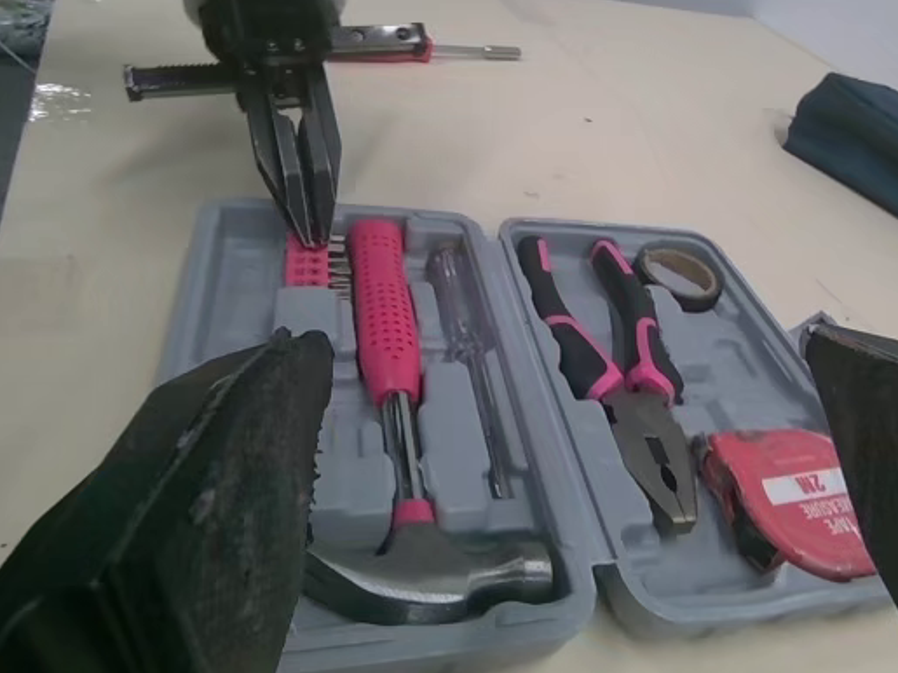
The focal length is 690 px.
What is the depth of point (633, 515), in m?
0.22
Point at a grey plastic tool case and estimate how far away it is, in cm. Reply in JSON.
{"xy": [687, 584], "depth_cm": 21.3}
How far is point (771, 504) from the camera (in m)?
0.23
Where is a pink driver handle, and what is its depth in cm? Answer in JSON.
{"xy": [389, 354], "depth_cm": 24.1}
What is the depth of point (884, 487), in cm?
8.0
